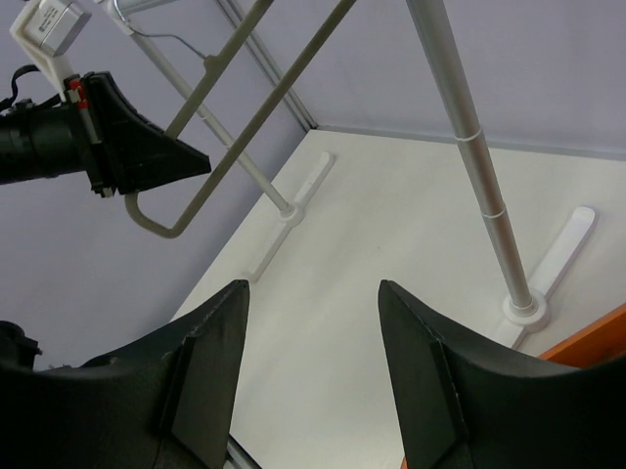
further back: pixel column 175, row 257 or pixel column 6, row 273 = Pixel column 175, row 257.
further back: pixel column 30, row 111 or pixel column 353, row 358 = Pixel column 353, row 358.
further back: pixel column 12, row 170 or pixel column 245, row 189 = Pixel column 245, row 189.
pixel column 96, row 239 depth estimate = 78.6 centimetres.
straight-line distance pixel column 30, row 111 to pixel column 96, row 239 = 53.5 centimetres.
